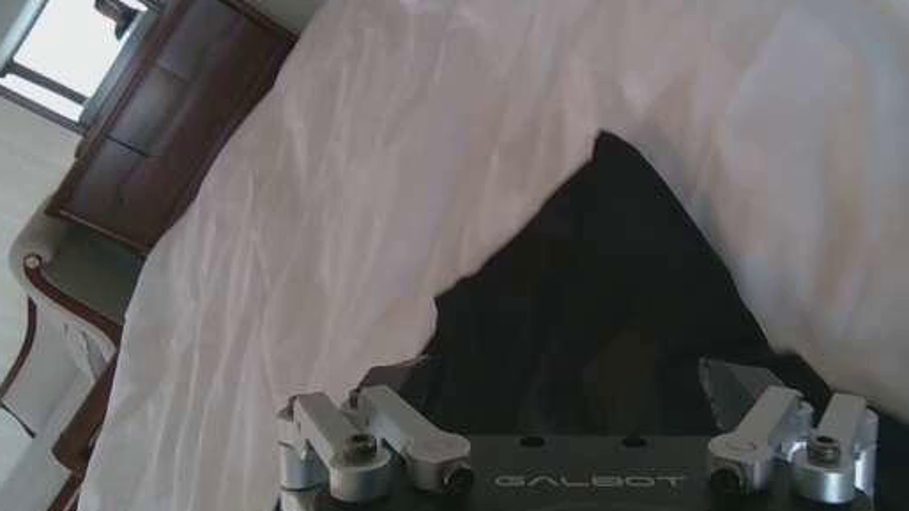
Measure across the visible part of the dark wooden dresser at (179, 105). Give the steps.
Physical size: about 108.5 cm
Edges: (99, 230), (245, 4)
Size in pixels = sqrt((245 - 99)^2 + (230 - 4)^2) = 269 px
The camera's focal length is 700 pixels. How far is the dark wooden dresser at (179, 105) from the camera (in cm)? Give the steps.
Depth = focal length * physical size / size in pixels = 700 * 108.5 / 269 = 282.3 cm
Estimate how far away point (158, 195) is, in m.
2.809
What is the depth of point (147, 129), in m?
2.710
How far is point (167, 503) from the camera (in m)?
0.714
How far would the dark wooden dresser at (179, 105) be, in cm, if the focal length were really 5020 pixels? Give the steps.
Depth = focal length * physical size / size in pixels = 5020 * 108.5 / 269 = 2024.8 cm
